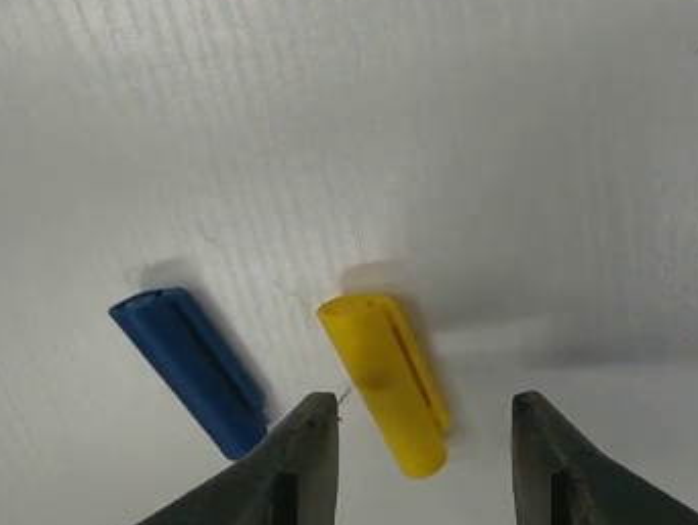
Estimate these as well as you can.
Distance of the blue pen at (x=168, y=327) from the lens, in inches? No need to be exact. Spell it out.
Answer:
six inches
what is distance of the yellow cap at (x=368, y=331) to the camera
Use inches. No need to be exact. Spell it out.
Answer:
six inches
